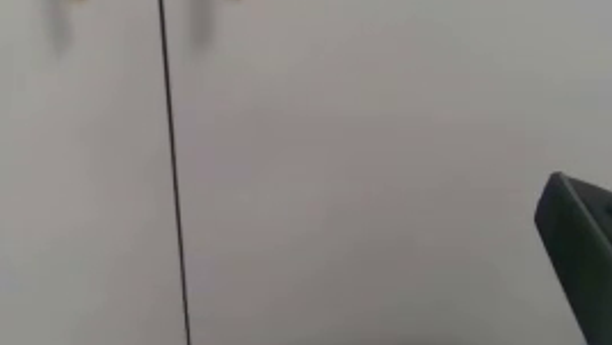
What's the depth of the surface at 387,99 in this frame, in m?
0.477 metres
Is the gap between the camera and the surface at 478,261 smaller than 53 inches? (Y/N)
Y
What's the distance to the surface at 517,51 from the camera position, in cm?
46.7 centimetres
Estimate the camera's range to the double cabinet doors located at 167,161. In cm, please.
48.7 centimetres
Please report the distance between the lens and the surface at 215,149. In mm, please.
486 millimetres
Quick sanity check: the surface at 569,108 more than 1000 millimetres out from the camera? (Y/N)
N
